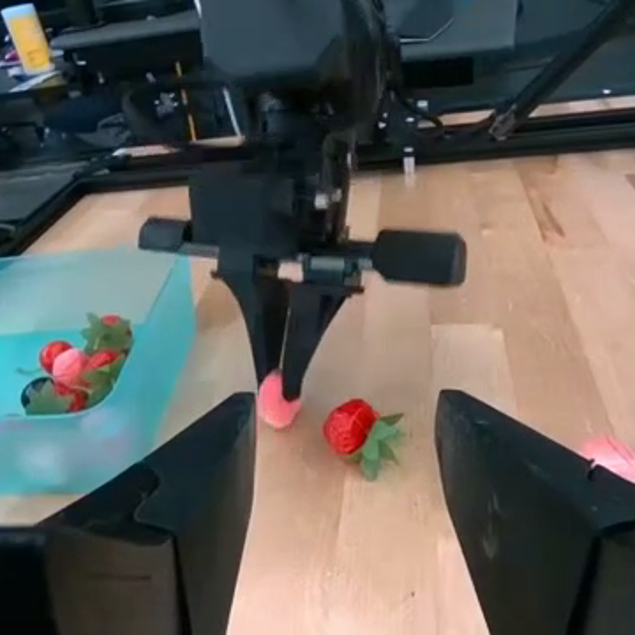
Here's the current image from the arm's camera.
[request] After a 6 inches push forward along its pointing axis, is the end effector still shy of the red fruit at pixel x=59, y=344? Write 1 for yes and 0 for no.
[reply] 1
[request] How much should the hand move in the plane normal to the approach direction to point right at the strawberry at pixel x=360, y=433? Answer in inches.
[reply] 1.0 inches to the right and 4.1 inches down
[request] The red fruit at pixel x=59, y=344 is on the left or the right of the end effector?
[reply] Left
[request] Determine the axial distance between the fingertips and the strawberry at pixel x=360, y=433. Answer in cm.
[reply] Around 17.1 centimetres
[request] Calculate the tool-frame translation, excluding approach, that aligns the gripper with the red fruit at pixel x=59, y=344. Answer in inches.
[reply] 7.2 inches to the left and 4.0 inches down
